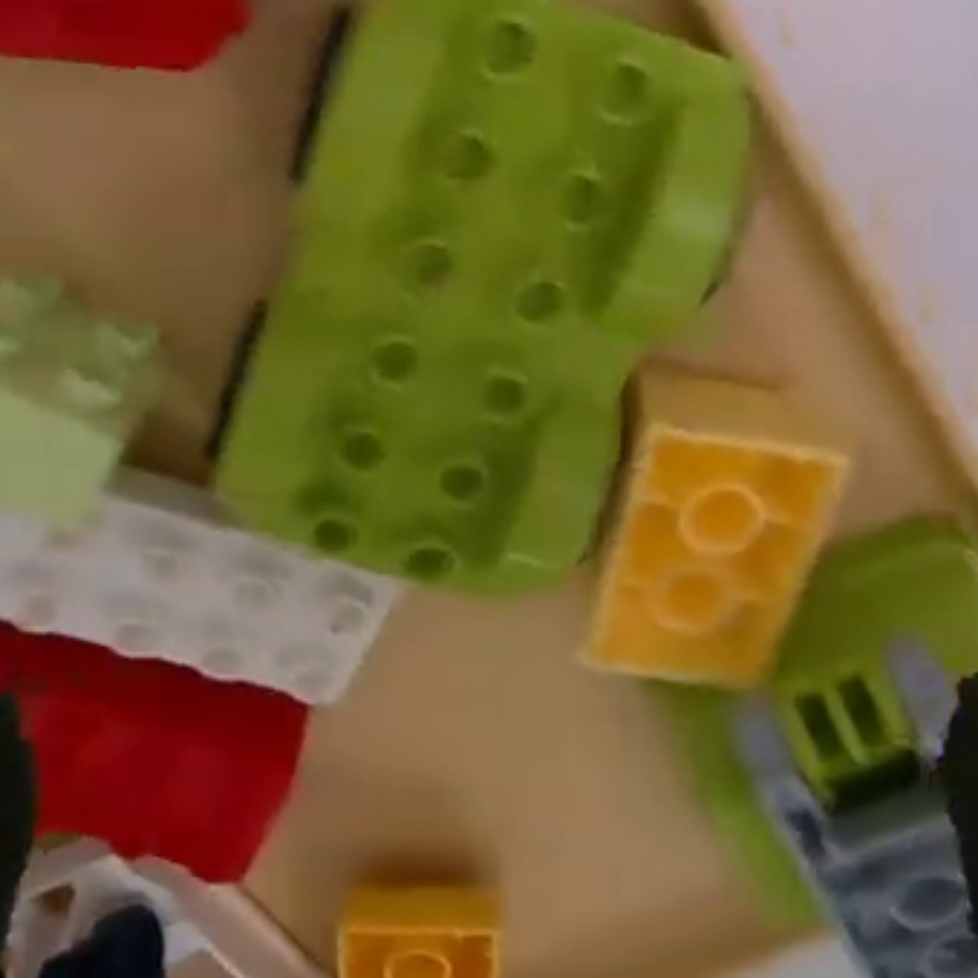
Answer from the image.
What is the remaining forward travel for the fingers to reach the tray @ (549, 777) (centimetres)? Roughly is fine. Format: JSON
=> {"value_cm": 10}
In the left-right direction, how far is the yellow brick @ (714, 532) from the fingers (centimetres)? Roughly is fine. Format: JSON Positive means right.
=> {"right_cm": 4}
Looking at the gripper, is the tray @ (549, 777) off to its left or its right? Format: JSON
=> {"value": "right"}
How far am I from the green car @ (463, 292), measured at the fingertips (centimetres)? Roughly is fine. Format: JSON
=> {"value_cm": 8}
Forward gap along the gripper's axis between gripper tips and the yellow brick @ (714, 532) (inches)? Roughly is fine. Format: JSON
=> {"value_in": 3}
